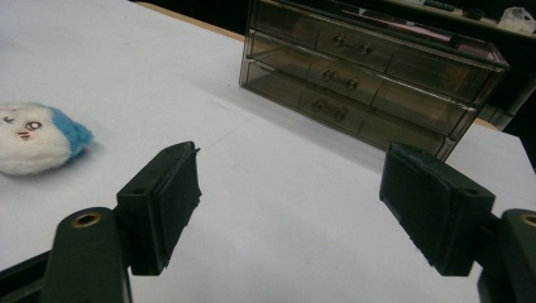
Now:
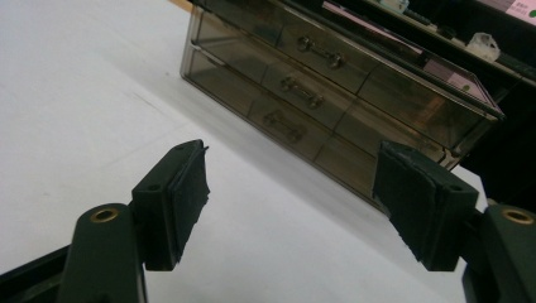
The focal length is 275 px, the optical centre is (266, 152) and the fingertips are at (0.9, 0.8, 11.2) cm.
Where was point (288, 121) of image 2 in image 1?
[332, 106]
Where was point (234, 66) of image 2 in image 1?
[283, 69]
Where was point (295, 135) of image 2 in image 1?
[339, 115]
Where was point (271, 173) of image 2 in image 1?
[324, 145]
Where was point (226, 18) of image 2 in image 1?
[273, 33]
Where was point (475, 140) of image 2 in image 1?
[491, 90]
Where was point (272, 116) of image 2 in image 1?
[319, 103]
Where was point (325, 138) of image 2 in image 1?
[364, 114]
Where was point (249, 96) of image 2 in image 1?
[297, 91]
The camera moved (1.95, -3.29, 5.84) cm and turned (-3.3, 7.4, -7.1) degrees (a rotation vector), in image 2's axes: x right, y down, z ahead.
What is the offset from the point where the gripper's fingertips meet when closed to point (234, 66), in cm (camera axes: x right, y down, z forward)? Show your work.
Same point in image 1: (283, 69)
Lens distortion: small
With the camera's turn undone = (283, 69) rotated by (3.3, -7.4, 7.1) degrees = (259, 52)
Shift in x = 259 - 234 = 25 px
Pixels from centre = 259 - 266 = -7 px
Depth = (focal length · move right - pixels from centre · move ahead) / shift = (275 · 1.95 - (-7) · 5.84) / 25 = (536.25 - (-40.88)) / 25 = 577.13 / 25 = 23.1 cm
Right of the camera = (x - centre x) · depth / focal length = (234 - 266) · 23.1 / 275 = -2.7 cm
Down from the camera = (y - centre y) · depth / focal length = (66 - 152) · 23.1 / 275 = -7.2 cm
Offset = (right, down, depth) - fingertips = (-2.7, -7.2, 23.1) - (0.9, 0.8, 11.2) = (-3.6, -8.0, 11.9) cm
If I closed now, would that point be between the fingertips? no
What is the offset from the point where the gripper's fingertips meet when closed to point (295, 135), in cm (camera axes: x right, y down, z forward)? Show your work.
Same point in image 1: (339, 115)
Lens distortion: small
With the camera's turn undone = (339, 115) rotated by (3.3, -7.4, 7.1) degrees = (307, 107)
Shift in y = 107 - 135 = -28 px
Pixels from centre = 107 - 152 = -45 px
Depth = (focal length · move down - pixels from centre · move ahead) / shift = (275 · (-3.29) - (-45) · 5.84) / (-28) = (-904.75 - (-262.8)) / (-28) = -641.95 / (-28) = 22.9 cm
Right of the camera = (x - centre x) · depth / focal length = (295 - 266) · 22.9 / 275 = 2.4 cm
Down from the camera = (y - centre y) · depth / focal length = (135 - 152) · 22.9 / 275 = -1.4 cm
Offset = (right, down, depth) - fingertips = (2.4, -1.4, 22.9) - (0.9, 0.8, 11.2) = (1.5, -2.2, 11.7) cm
If I closed now, would that point be between the fingertips? no
